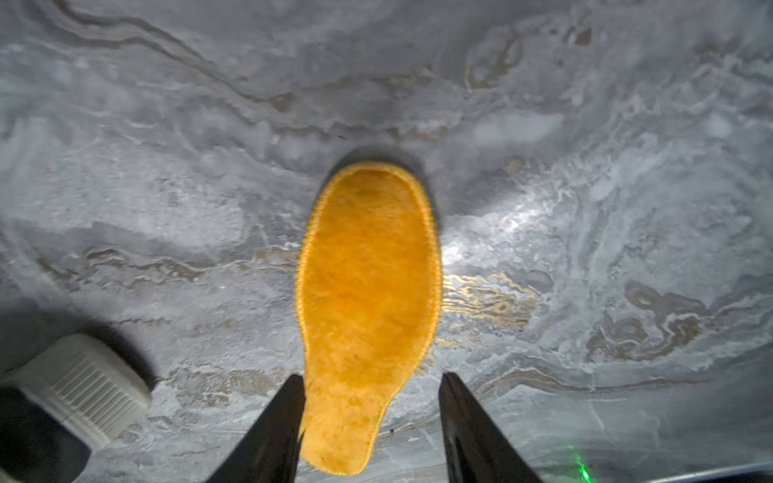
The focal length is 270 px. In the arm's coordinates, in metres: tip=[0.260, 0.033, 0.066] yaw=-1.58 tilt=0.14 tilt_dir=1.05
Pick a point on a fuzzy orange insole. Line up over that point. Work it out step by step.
Fuzzy orange insole: pixel (368, 296)
Spot straight below the gripper: (388, 301)
Gap right in the image ≈ -0.010 m
Gap up in the image ≈ 0.002 m
Image right, in the arm's axes = (cos(yaw), sin(yaw)) = (cos(-1.58), sin(-1.58)) = (-0.009, -1.000)
Image up, in the arm's axes = (-sin(yaw), cos(yaw)) = (1.000, -0.009)
Move = gap right * image right + gap up * image up = -0.010 * (-0.009, -1.000) + 0.002 * (1.000, -0.009) = (0.002, 0.010) m
New position = tip + move = (0.260, 0.033) + (0.002, 0.010) = (0.262, 0.043) m
Length of the move = sqrt(0.002^2 + 0.010^2) = 0.010 m
Already lined up (within 0.02 m)? 0.010 < 0.02, so yes
